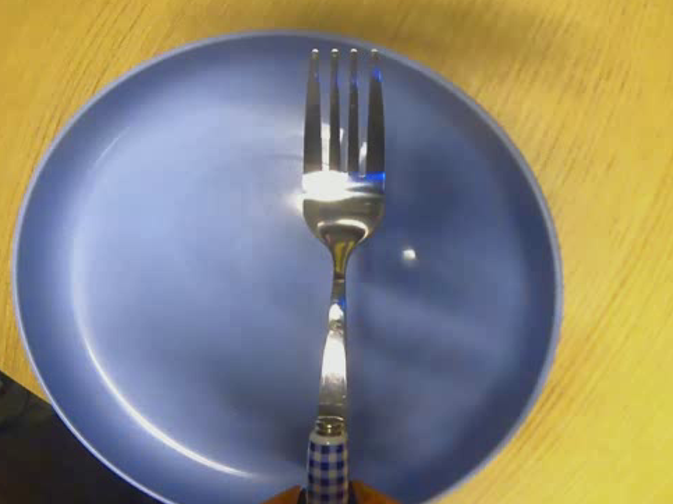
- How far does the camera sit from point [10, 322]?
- approximately 20.1cm
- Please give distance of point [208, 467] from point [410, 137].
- approximately 17.5cm
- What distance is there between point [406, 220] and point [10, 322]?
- approximately 21.3cm
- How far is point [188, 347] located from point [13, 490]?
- approximately 26.7cm
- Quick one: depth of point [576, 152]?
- approximately 16.2cm
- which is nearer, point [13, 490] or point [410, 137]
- point [410, 137]
